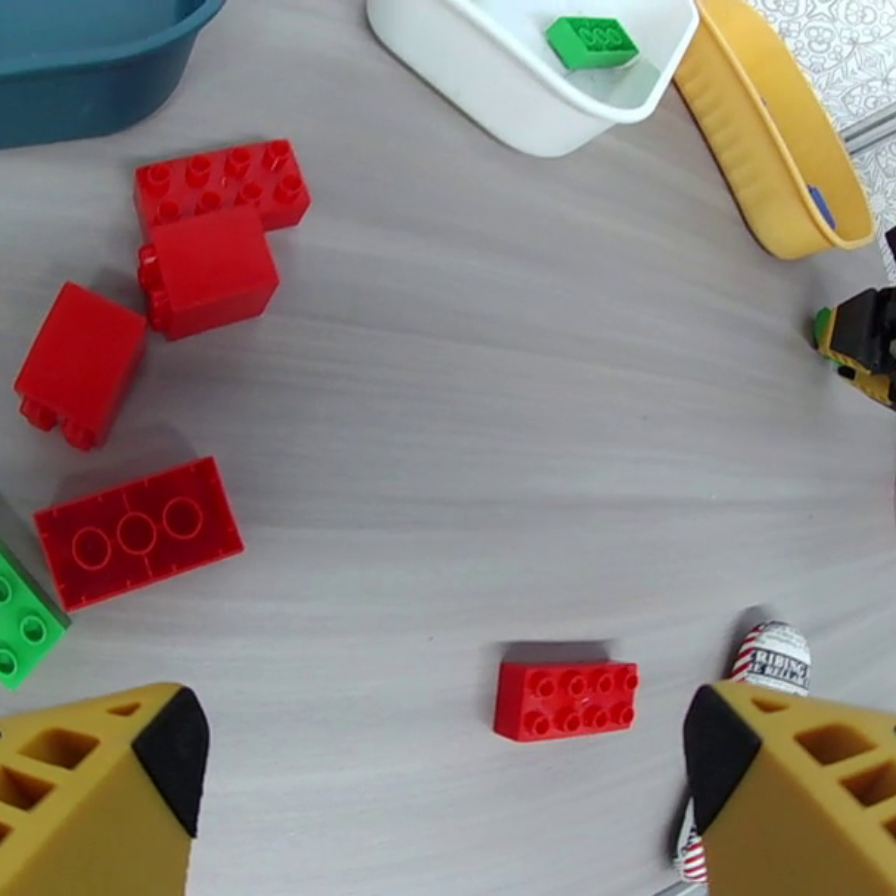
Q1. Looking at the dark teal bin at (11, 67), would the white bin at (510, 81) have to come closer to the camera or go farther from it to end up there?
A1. closer

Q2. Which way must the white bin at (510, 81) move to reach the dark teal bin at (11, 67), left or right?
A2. left

